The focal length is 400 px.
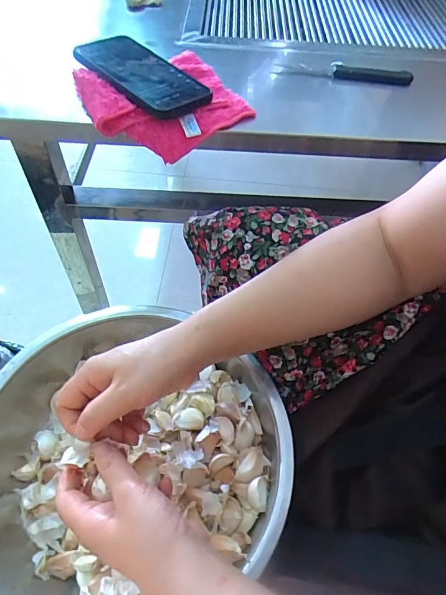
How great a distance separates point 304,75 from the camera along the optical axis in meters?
0.477

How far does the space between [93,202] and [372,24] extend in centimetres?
72.3

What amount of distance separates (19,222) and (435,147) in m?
0.991

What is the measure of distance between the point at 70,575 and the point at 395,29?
105.7 cm

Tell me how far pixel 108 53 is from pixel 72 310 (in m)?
0.617

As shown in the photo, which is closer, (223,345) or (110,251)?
(223,345)

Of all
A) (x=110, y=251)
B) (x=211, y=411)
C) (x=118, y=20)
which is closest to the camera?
(x=211, y=411)

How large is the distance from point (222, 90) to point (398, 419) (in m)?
0.375

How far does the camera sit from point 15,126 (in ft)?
1.335

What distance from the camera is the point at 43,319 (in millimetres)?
938

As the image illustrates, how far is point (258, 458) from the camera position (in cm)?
37.4

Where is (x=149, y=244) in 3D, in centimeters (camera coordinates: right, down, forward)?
(-18.2, -13.1, 98.4)

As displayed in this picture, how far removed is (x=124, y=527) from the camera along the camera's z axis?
255 millimetres

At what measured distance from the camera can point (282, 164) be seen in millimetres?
454

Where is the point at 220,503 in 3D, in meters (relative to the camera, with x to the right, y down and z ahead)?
(-0.002, 0.179, 0.346)

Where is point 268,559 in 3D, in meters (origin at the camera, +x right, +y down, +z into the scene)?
(0.037, 0.212, 0.321)

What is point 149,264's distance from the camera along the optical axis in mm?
990

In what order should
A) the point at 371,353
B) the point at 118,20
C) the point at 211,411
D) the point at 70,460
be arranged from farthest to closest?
1. the point at 118,20
2. the point at 211,411
3. the point at 371,353
4. the point at 70,460

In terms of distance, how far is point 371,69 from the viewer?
1.585ft

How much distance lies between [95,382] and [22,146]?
295 millimetres

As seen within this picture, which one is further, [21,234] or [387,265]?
[21,234]

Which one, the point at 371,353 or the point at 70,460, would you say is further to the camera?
the point at 371,353

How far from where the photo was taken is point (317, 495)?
14.37 inches
